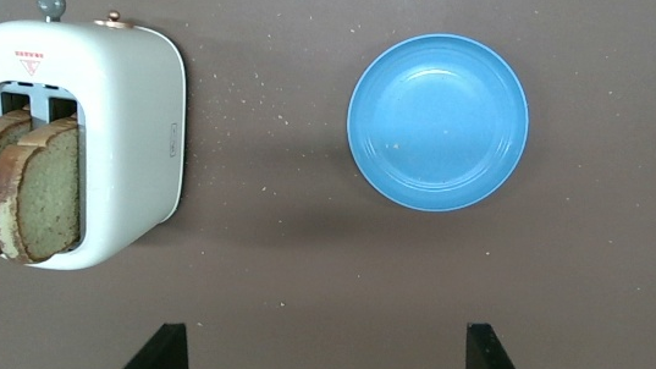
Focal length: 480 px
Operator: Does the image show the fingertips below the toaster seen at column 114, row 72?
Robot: Yes.
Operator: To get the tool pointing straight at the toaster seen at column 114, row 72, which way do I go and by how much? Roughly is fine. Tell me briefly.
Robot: 20 centimeters left and 11 centimeters up, then it's aligned.
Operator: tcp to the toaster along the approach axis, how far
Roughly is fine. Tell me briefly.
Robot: Looks like 25 centimeters.
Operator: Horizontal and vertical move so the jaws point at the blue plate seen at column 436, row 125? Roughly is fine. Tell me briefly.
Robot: Jog 10 centimeters right and 6 centimeters up.
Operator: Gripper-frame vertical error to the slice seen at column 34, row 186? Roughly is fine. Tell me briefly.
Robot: A correction of 2 centimeters up.
